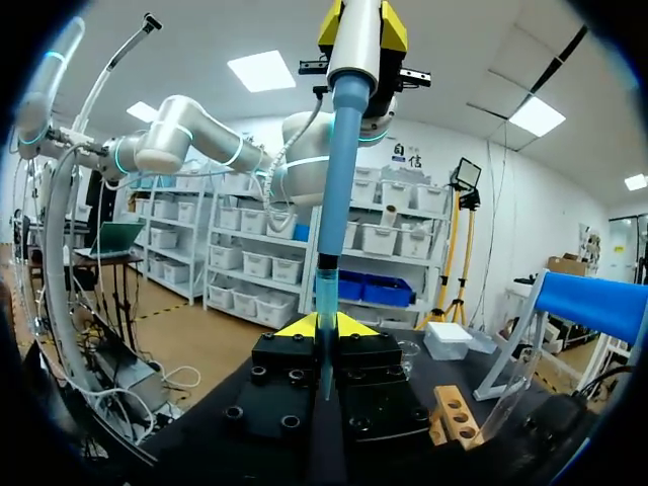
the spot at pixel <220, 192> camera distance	6.9ft
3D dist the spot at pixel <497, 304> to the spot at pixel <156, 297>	14.0ft
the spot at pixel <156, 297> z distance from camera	6.3ft
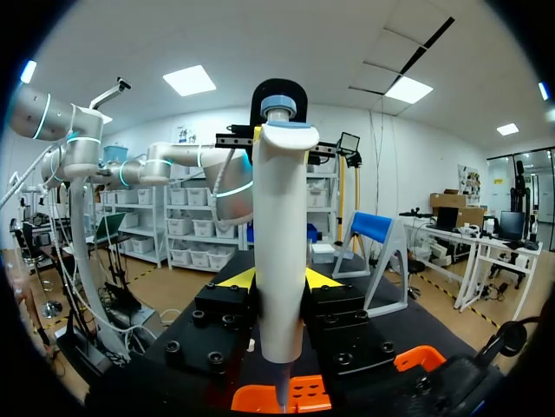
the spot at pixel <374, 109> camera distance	8.5ft
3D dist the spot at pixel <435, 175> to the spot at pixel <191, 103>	15.4ft
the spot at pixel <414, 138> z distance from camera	8.7ft
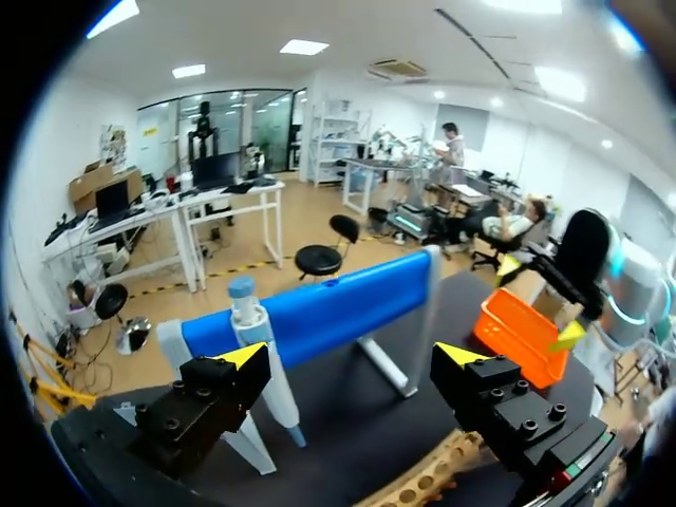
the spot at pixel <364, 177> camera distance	13.0ft
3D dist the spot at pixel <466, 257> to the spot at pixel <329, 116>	11.6ft
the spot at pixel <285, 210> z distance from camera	10.2ft
